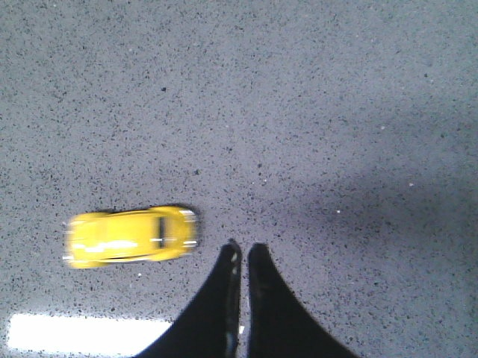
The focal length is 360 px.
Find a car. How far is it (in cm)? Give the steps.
Pixel: (157, 233)
Edges: (66, 242), (196, 230)
Apparent size = sqrt((196 - 66)^2 + (242 - 230)^2) = 131 px
Real size: about 12.1 cm
Depth = focal length * real size / apparent size = 360 * 12.1 / 131 = 33.3 cm
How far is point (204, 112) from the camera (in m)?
0.36
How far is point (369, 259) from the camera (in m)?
0.32
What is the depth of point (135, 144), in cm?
35.7
